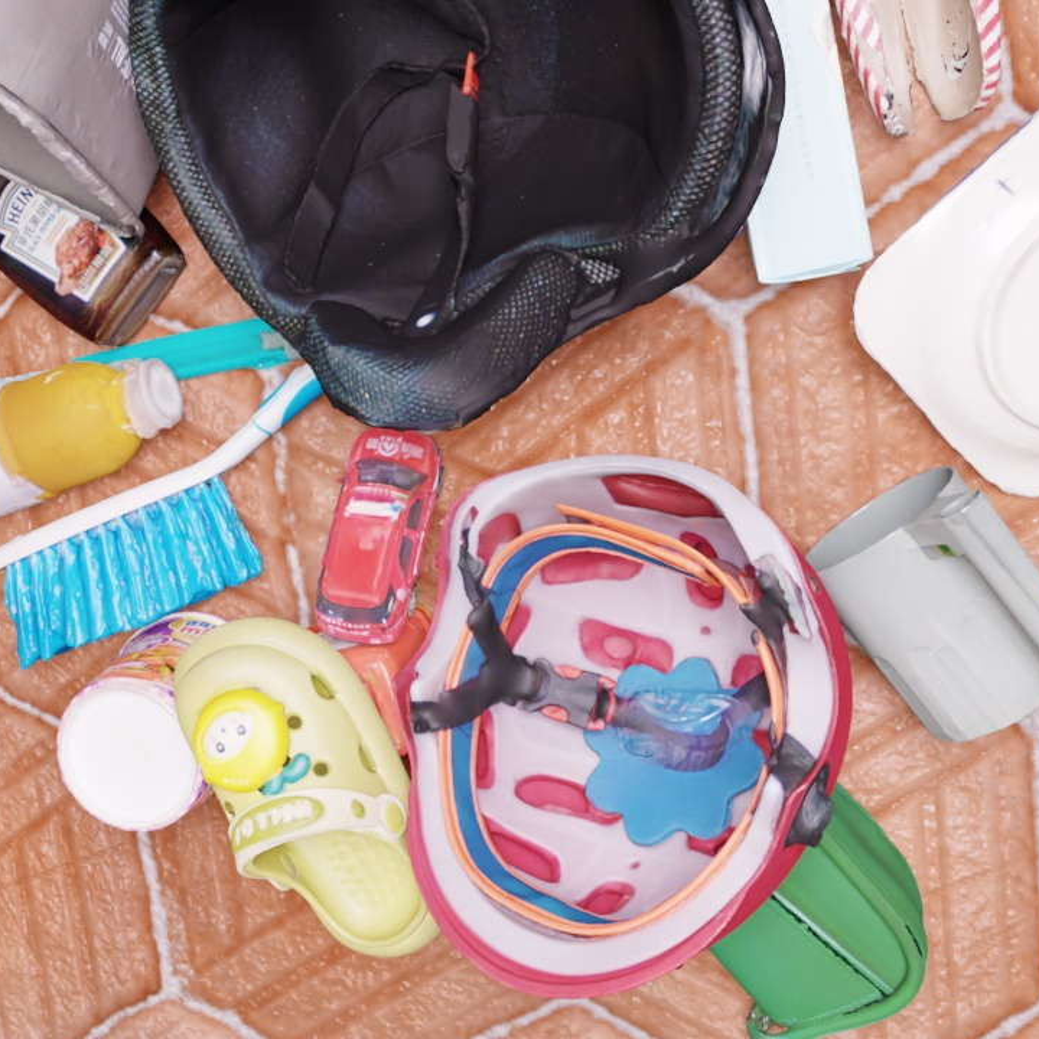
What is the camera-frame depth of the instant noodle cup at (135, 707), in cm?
73.2
